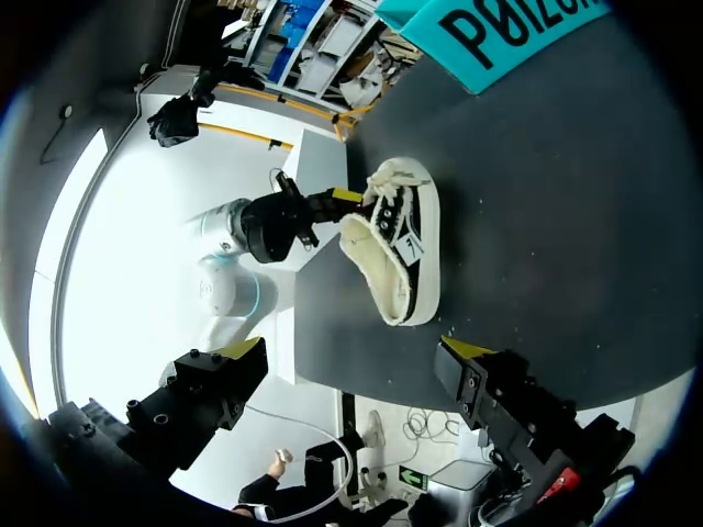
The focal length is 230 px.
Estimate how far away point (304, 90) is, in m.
1.974
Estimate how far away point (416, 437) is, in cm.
102.9
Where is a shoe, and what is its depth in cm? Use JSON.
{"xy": [389, 238], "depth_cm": 27.0}
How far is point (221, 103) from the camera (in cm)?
161.1
